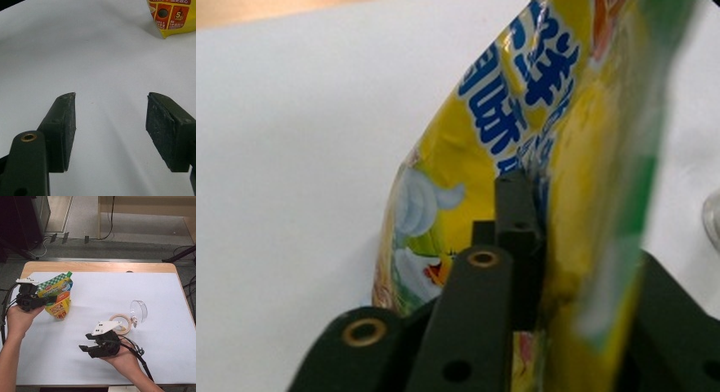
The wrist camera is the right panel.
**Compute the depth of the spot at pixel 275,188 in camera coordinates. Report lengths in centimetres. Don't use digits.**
twenty-one centimetres

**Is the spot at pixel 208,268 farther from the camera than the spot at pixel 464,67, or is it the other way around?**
the spot at pixel 464,67

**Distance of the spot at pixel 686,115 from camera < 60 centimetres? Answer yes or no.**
yes

